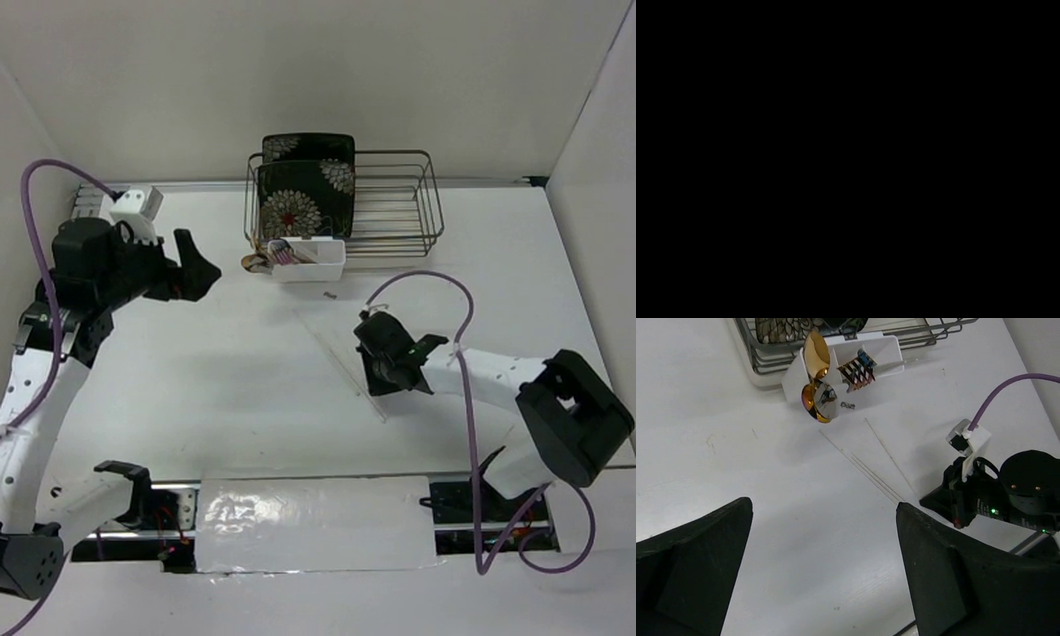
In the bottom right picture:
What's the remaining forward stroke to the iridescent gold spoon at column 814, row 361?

160 millimeters

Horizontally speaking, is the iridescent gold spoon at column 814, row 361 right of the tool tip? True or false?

false

